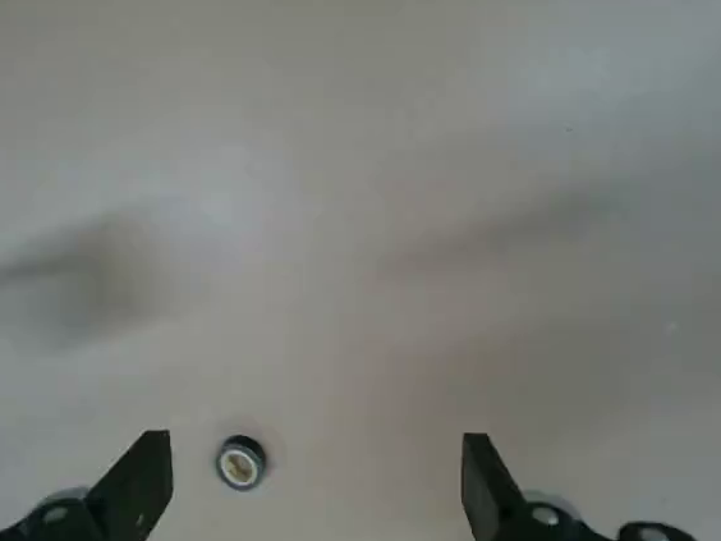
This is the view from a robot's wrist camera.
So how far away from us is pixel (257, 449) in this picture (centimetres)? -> Approximately 51.6 centimetres
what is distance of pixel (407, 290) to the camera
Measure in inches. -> Approximately 19.3 inches
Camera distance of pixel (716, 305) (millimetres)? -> Approximately 493 millimetres
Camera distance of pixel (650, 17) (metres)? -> Approximately 0.446 metres
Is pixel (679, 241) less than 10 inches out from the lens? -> No
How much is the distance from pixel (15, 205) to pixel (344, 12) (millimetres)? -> Approximately 365 millimetres
